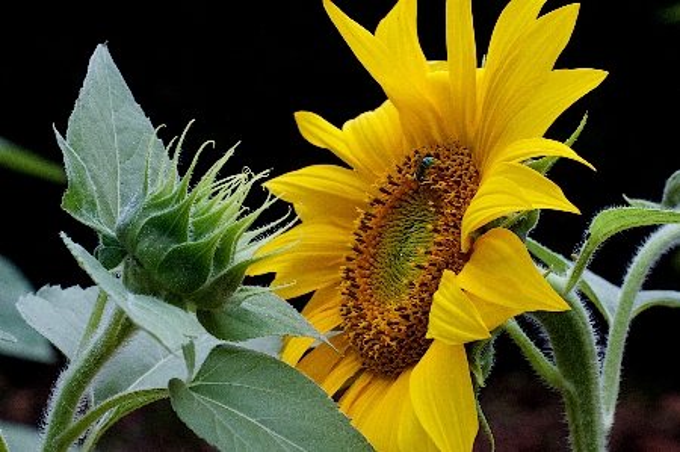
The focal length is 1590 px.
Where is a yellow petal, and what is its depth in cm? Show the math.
Pixel: (506, 275)
Endpoints: (473, 251), (562, 310)
Size in the image = sqrt((562 - 473)**2 + (310 - 251)**2) = 107 px
Real size ~ 4.3 cm
Depth = focal length * real size / size in the image = 1590 * 4.3 / 107 = 63.9 cm
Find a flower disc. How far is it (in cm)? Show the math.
Pixel: (405, 256)
Endpoints: (366, 368), (445, 147)
Size in the image = sqrt((445 - 366)**2 + (368 - 147)**2) = 235 px
Real size ~ 10.8 cm
Depth = focal length * real size / size in the image = 1590 * 10.8 / 235 = 73.1 cm
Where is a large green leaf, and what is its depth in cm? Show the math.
Pixel: (106, 147)
Endpoints: (103, 233), (105, 46)
Size in the image = sqrt((105 - 103)**2 + (233 - 46)**2) = 187 px
Real size ~ 7.6 cm
Depth = focal length * real size / size in the image = 1590 * 7.6 / 187 = 64.6 cm
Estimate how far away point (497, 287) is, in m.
0.639
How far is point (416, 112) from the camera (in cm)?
73.2
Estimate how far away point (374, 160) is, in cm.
77.0
